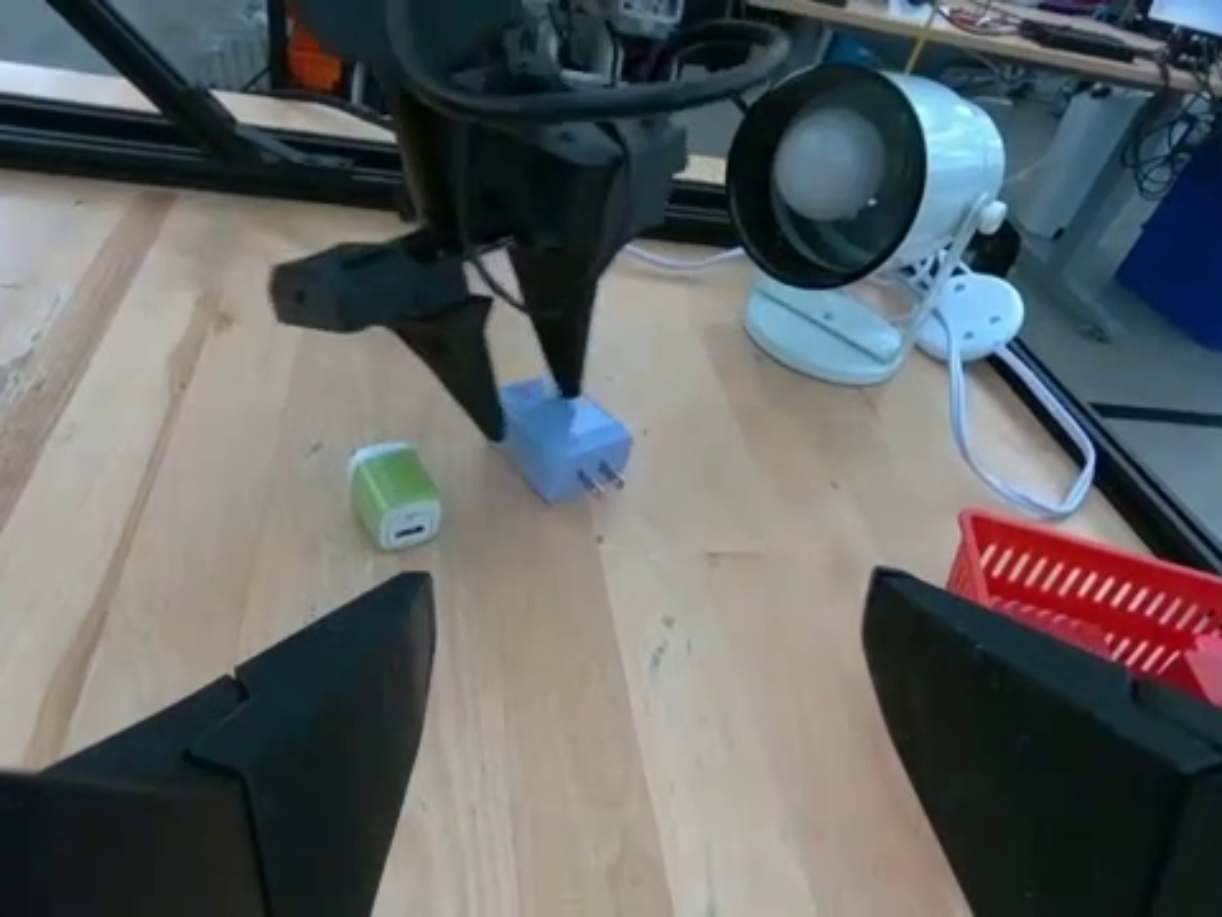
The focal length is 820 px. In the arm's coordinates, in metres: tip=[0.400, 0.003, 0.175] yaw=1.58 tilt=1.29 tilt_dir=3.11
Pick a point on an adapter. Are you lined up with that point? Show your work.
Adapter: at (568, 452)
Where the gripper would land if it went straight down: below the picture
Gap right in the picture: about 0.008 m
Gap up in the picture: about 0.209 m
Picture right, in the arm's axes = (cos(yaw), sin(yaw)) = (cos(1.58), sin(1.58)) = (-0.009, 1.000)
Picture up, in the arm's axes = (-sin(yaw), cos(yaw)) = (-1.000, -0.009)
Move = gap right * picture right + gap up * picture up = 0.008 * (-0.009, 1.000) + 0.209 * (-1.000, -0.009) = (-0.209, 0.006) m
Target = tip + move = (0.400, 0.003) + (-0.209, 0.006) = (0.191, 0.009) m
Distance to move = sqrt((-0.209)^2 + 0.006^2) = 0.209 m
Lined up (within 0.02 m)? 0.209 >= 0.02, so no
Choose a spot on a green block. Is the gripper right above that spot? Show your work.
Green block: at (393, 492)
Where the gripper would land if it went straight down: below the picture
Gap right in the picture: about -0.060 m
Gap up in the picture: about 0.171 m
Picture right, in the arm's axes = (cos(yaw), sin(yaw)) = (cos(1.58), sin(1.58)) = (-0.009, 1.000)
Picture up, in the arm's axes = (-sin(yaw), cos(yaw)) = (-1.000, -0.009)
Move = gap right * picture right + gap up * picture up = -0.060 * (-0.009, 1.000) + 0.171 * (-1.000, -0.009) = (-0.170, -0.062) m
Target = tip + move = (0.400, 0.003) + (-0.170, -0.062) = (0.230, -0.059) m
Distance to move = sqrt((-0.170)^2 + (-0.062)^2) = 0.181 m
Lined up (within 0.02 m)? 0.181 >= 0.02, so no
